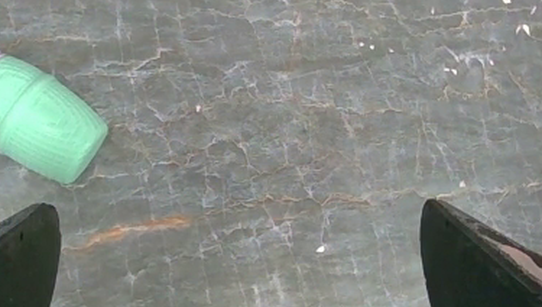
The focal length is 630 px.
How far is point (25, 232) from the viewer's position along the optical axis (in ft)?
0.401

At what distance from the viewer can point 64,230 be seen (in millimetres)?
318

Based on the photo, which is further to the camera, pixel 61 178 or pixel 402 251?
pixel 402 251

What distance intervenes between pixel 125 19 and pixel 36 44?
0.050m

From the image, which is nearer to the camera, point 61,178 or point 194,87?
point 61,178

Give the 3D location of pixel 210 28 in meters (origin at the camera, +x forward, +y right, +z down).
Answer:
(0.365, -0.036, -0.074)

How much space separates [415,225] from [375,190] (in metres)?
0.033

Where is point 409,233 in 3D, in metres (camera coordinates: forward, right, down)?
(0.382, 0.083, 0.048)

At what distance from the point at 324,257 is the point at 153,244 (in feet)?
0.322

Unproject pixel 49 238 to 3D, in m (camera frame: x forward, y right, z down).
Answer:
(0.139, -0.050, 0.019)

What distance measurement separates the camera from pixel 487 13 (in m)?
0.434

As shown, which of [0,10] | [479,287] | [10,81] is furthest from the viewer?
[0,10]

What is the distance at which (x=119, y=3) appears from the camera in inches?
13.76

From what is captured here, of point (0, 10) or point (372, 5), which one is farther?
point (372, 5)

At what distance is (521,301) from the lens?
0.315 feet

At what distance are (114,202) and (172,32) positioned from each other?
0.103 metres

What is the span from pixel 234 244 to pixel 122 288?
65 mm

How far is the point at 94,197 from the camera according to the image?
1.069 ft

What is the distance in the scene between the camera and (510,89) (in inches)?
16.82

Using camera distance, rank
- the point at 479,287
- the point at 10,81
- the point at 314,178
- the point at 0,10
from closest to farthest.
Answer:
the point at 479,287 → the point at 10,81 → the point at 0,10 → the point at 314,178

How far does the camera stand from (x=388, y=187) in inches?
15.08

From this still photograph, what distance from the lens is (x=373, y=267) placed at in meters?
0.370
